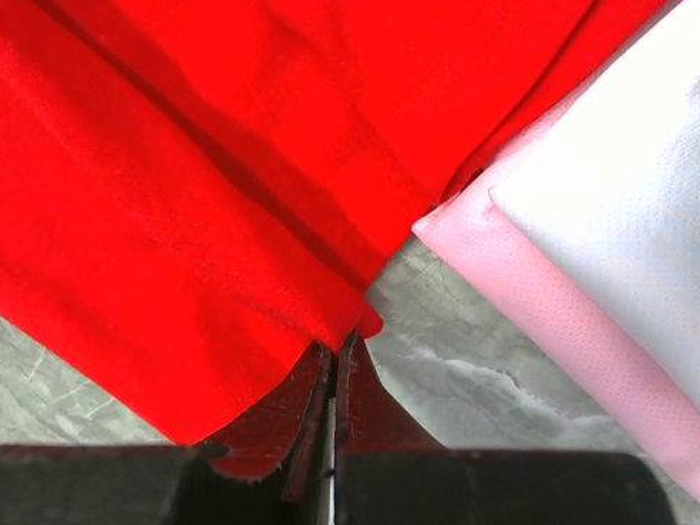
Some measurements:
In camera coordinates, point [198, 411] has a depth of 17.9 cm.
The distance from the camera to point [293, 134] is 14.5 cm.
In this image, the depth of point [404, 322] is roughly 16.2 cm.
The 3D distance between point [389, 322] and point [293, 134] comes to 5.9 cm.
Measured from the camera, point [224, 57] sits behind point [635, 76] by 3.4 cm.
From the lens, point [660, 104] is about 10.4 cm away.
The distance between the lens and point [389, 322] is 16.3 cm.
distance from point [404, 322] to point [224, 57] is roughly 8.6 cm
